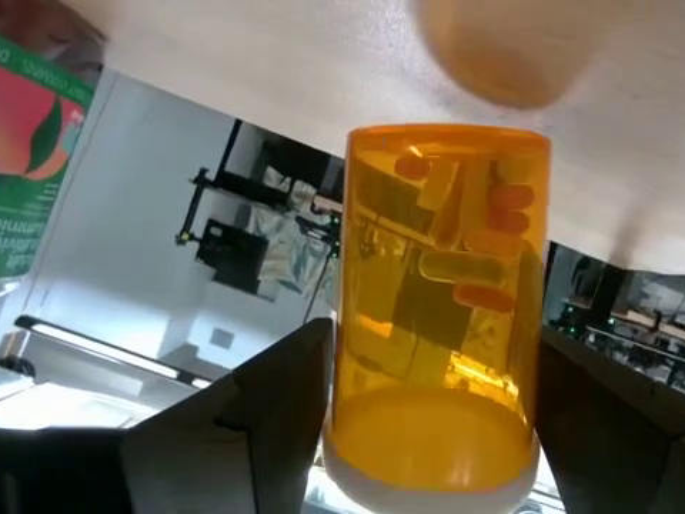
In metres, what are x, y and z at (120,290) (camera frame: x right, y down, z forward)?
(-1.355, 0.207, 2.971)

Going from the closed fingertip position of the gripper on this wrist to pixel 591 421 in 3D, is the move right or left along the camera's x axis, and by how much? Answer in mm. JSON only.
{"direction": "right", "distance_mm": 19}

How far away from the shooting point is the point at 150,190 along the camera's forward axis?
9.529 feet

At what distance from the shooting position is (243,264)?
2.924 m

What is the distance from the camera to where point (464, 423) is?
81mm

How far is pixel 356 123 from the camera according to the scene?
5.66 inches

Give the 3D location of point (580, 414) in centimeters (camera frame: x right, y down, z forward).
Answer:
(4.0, 2.6, 7.3)

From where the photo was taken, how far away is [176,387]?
2.994 meters

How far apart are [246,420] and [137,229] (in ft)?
10.235

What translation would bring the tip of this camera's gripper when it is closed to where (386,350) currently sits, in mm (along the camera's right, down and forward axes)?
(-13, -3, -24)

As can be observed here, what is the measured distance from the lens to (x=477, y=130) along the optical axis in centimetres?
8.0

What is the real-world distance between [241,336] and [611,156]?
3.039 m

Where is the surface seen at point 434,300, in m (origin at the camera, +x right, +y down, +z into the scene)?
(0.017, 0.008, 0.081)

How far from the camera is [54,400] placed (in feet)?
9.185

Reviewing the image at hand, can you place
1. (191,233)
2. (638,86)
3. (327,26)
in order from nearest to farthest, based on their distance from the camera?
(638,86) < (327,26) < (191,233)

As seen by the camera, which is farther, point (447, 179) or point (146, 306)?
point (146, 306)

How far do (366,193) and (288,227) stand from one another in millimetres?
2827

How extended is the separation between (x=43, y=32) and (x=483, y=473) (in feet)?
0.661

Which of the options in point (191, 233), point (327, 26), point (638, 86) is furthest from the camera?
point (191, 233)

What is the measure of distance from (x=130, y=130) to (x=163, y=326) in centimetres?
120.0

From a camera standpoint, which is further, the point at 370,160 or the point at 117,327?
the point at 117,327

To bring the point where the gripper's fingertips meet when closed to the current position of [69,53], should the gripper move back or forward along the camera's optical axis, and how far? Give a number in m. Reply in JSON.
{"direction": "forward", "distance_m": 0.079}

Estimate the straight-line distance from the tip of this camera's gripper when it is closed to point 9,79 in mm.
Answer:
171

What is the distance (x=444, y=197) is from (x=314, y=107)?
0.253ft

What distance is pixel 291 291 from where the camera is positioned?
9.700 feet

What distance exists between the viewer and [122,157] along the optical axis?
9.461 feet

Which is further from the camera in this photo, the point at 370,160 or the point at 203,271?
the point at 203,271
